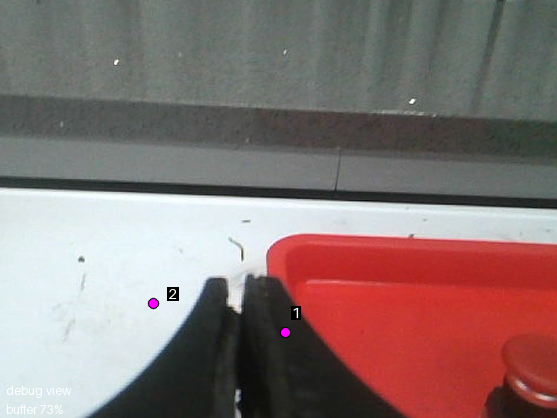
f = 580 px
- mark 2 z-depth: 41.3 centimetres.
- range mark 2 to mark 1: 33.3 centimetres.
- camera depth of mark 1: 9.6 centimetres.
